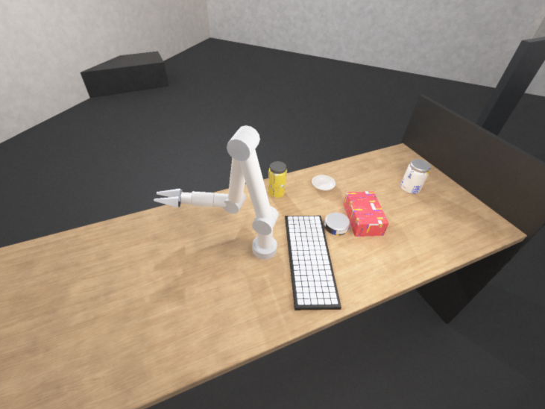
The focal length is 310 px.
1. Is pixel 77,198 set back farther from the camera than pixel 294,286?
Yes
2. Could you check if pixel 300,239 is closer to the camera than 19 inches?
No
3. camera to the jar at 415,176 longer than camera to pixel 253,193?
Yes
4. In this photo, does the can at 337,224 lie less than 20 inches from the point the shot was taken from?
No
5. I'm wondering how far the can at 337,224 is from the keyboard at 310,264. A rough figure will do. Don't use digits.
Seven inches
